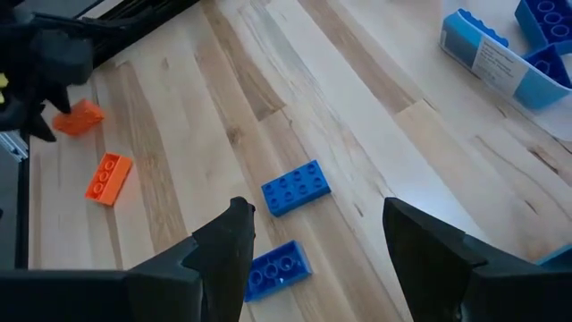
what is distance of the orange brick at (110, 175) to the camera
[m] 0.373 m
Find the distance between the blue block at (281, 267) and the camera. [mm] 265 mm
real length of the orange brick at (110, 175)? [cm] 6.5 cm
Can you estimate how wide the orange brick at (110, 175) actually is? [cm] 3.9 cm
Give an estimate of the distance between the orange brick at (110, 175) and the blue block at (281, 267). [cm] 26.1 cm
